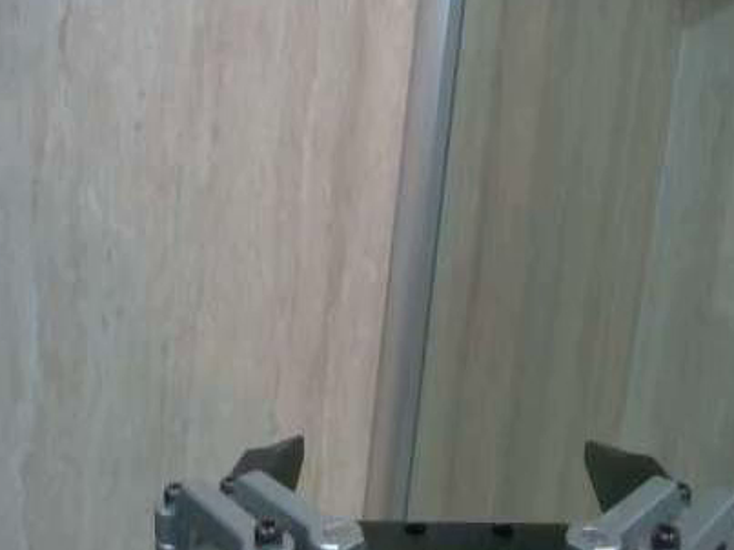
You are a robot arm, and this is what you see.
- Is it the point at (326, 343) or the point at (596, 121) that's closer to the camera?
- the point at (596, 121)
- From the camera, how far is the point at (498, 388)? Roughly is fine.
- 60cm
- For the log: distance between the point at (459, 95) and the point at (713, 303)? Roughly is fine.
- 29cm
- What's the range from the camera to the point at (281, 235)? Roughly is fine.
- 55cm
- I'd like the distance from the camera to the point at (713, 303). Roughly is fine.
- 46cm
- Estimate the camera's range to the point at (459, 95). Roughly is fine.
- 62cm
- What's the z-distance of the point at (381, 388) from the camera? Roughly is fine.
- 66cm
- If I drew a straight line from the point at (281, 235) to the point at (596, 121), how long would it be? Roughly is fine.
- 30cm
